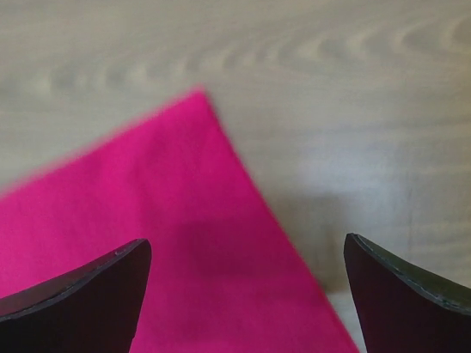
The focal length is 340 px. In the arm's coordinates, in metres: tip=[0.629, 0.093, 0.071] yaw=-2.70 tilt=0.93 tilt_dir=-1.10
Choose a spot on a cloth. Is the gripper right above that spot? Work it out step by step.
Cloth: at (240, 325)
Going straight down, the gripper lands at: (250, 239)
Error right in the picture ≈ -0.006 m
Error up in the picture ≈ -0.045 m
Picture right, in the arm's axes = (cos(yaw), sin(yaw)) = (cos(-2.70), sin(-2.70)) = (-0.904, -0.427)
Picture up, in the arm's axes = (-sin(yaw), cos(yaw)) = (0.427, -0.904)
Move = error right × picture right + error up × picture up = -0.006 × (-0.904, -0.427) + (-0.045) × (0.427, -0.904) = (-0.014, 0.043) m
Target = tip + move = (0.629, 0.093) + (-0.014, 0.043) = (0.615, 0.136) m
Distance to move = √((-0.014)² + 0.043²) = 0.045 m
Lined up (within 0.02 m)? 0.045 ≥ 0.02, so no
